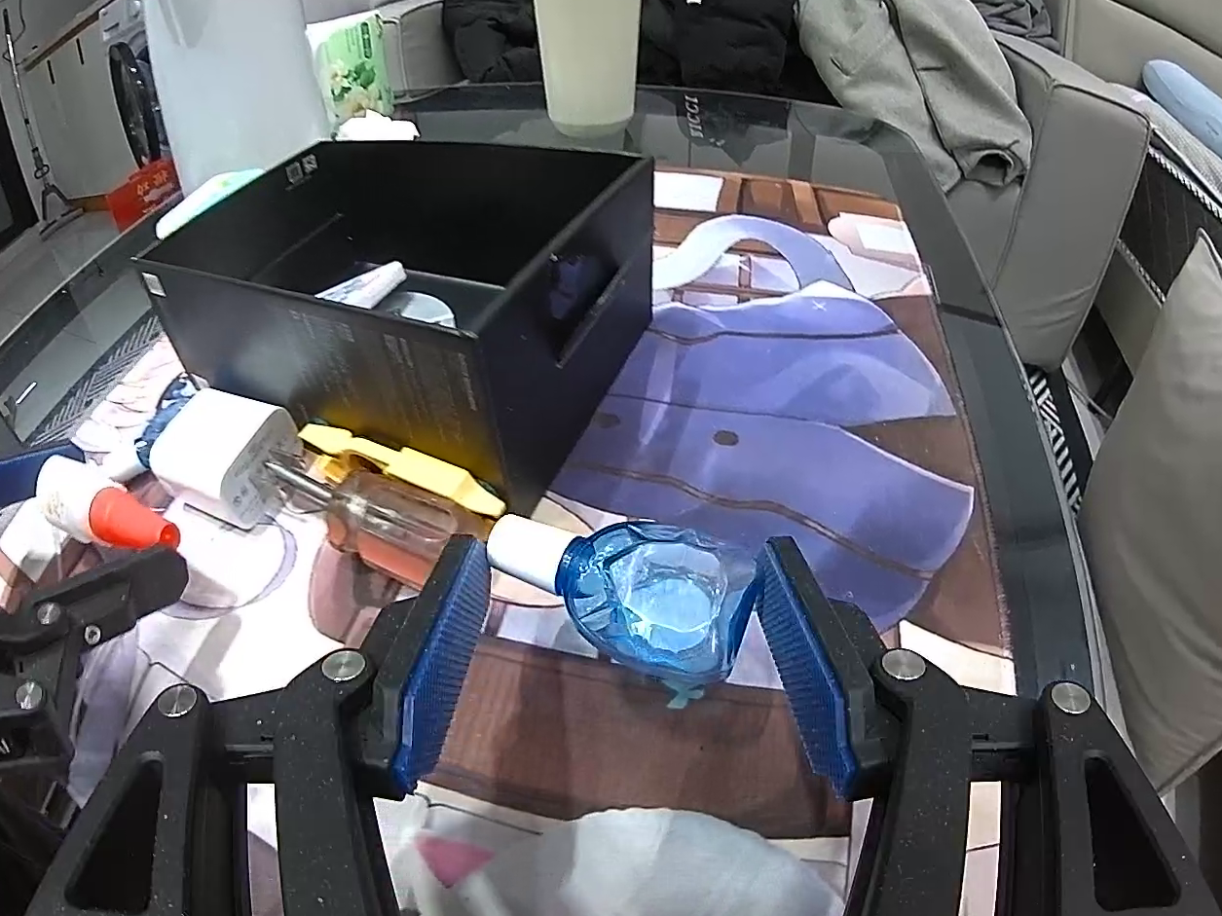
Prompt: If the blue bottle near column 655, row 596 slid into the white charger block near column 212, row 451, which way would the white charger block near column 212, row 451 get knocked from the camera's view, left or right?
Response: left

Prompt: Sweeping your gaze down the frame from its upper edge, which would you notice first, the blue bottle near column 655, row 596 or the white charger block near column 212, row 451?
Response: the white charger block

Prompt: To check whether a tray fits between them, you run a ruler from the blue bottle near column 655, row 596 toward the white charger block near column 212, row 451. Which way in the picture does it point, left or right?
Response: left

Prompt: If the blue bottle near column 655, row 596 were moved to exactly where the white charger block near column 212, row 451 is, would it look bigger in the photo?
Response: no

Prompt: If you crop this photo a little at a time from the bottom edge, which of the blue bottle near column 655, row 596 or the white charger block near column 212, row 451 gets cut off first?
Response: the blue bottle

